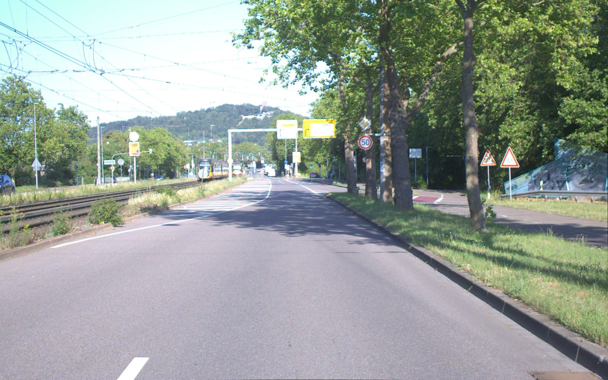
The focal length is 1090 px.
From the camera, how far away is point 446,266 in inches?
676

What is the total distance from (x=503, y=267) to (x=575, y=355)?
6.04 meters

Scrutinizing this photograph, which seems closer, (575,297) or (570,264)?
(575,297)

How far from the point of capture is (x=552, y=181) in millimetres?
64910

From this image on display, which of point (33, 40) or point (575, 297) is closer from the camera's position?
point (575, 297)

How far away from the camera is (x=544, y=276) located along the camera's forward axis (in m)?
13.4

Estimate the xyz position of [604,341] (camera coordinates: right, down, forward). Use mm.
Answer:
(2465, 1256, 8834)

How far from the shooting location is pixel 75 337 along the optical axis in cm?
997

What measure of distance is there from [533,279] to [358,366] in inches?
195

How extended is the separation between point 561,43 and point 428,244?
64.0 ft

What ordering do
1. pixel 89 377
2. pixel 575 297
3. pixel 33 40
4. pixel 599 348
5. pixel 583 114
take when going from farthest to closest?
pixel 583 114 > pixel 33 40 > pixel 575 297 > pixel 599 348 > pixel 89 377

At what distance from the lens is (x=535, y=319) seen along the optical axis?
1065 cm

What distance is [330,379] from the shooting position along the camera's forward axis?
811cm

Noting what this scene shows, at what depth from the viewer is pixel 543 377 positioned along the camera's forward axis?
8220 millimetres

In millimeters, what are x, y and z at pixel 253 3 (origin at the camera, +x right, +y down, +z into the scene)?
(-2212, -8330, 49686)

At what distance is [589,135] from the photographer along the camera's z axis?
6032 cm

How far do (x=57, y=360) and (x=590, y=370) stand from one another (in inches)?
168

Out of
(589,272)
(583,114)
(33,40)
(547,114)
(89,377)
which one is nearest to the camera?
(89,377)

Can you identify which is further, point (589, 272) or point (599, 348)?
point (589, 272)

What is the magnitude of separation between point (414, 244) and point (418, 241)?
1.00 ft

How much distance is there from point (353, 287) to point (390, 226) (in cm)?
1332

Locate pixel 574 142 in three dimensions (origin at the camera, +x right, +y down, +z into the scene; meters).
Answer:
(15.59, -2.49, 62.17)

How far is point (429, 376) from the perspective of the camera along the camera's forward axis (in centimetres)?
821
